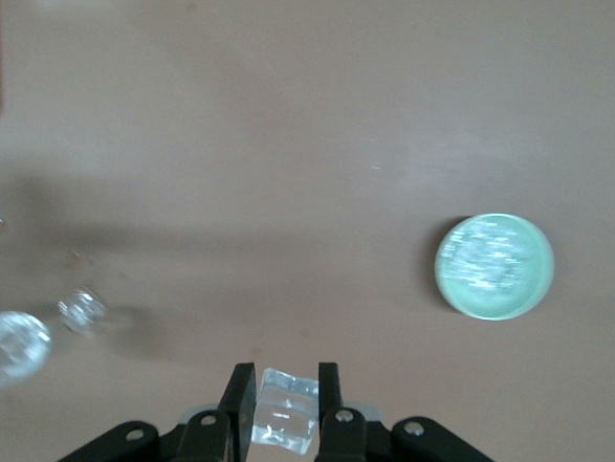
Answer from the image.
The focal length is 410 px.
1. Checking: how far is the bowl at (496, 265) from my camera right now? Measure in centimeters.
Approximately 52.2 centimetres.
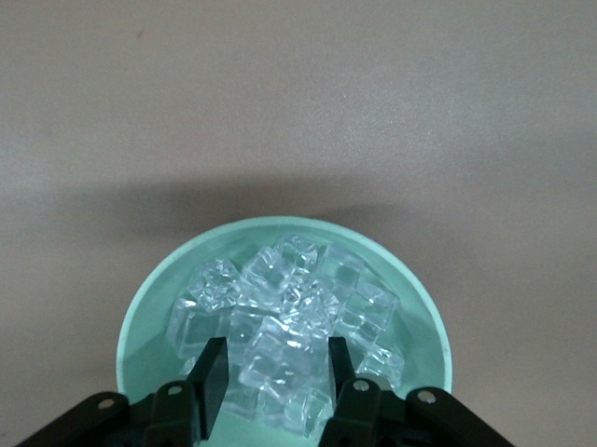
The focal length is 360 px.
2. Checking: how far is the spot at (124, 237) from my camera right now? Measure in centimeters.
Approximately 19.2 centimetres.
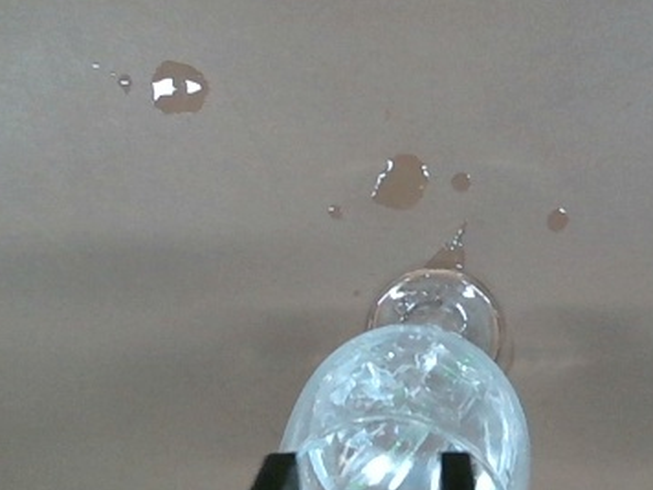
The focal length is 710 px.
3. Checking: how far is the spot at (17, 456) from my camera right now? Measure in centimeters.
Approximately 43.0 centimetres.
